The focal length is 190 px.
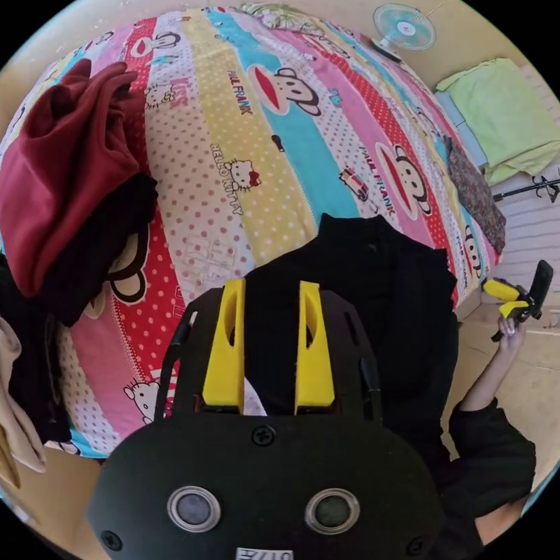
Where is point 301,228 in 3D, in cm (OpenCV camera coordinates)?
(3.1, -7.5, 27.2)

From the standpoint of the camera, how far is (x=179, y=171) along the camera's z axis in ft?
0.749

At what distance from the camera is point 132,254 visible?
0.210 meters

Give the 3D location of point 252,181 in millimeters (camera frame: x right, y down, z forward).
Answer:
(-40, -143, 258)

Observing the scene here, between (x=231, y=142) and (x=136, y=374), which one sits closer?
(x=136, y=374)

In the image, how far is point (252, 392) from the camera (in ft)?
0.774

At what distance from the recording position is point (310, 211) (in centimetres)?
28.0

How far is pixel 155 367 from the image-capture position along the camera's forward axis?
201mm

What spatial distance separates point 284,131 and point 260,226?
0.199m

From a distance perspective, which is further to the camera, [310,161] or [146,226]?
[310,161]

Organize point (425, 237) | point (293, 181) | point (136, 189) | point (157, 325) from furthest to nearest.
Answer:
point (425, 237) → point (293, 181) → point (157, 325) → point (136, 189)

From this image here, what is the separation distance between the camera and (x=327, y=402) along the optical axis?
59 mm

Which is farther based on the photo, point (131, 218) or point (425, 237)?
point (425, 237)

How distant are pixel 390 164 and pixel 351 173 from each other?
0.469 feet

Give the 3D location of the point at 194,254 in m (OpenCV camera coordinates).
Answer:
(-0.108, -0.033, 0.228)

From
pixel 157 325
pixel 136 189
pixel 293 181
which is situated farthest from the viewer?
pixel 293 181

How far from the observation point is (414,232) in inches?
13.92

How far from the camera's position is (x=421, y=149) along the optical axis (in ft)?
1.355

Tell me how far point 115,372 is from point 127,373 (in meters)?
0.022

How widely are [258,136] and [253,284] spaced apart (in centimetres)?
24.8

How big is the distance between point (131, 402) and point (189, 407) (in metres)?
0.253

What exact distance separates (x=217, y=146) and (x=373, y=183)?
11.75 inches

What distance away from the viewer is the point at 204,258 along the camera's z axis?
231 millimetres
